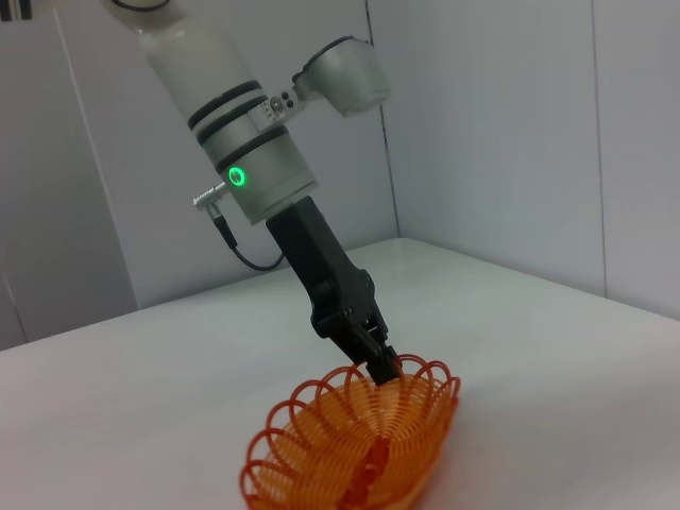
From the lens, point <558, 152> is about 65.2 cm away.
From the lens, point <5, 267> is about 108.9 cm away.
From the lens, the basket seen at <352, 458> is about 40.8 cm away.
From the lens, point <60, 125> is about 106.9 cm away.
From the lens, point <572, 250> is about 67.6 cm away.
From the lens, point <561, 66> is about 61.6 cm away.
